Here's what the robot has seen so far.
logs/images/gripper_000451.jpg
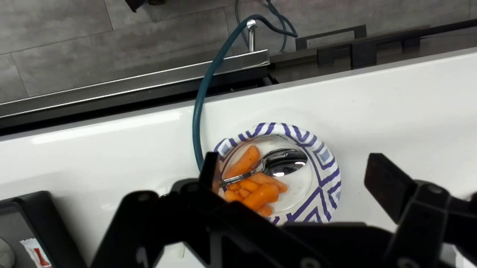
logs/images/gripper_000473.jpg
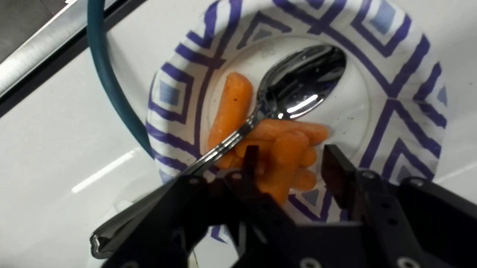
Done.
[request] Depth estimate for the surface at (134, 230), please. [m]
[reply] It's about 0.090 metres away.
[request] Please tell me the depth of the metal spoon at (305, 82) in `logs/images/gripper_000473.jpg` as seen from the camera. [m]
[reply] It's about 0.154 metres away.
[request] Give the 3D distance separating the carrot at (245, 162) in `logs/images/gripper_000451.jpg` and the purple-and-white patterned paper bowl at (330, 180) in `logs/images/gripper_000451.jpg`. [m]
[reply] Roughly 0.093 metres in a straight line.
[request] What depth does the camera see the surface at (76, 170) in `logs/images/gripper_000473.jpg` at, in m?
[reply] About 0.189 metres.
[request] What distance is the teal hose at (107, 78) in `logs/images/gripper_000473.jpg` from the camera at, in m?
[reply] Estimated at 0.150 metres.
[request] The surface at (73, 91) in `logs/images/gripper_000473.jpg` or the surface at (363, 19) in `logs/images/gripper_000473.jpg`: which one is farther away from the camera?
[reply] The surface at (73, 91) in `logs/images/gripper_000473.jpg`, by depth.
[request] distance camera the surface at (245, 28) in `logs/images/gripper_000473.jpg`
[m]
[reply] It's roughly 0.129 metres from the lens.
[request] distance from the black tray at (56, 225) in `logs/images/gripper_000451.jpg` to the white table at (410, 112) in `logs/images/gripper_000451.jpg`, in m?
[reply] Approximately 0.438 metres.
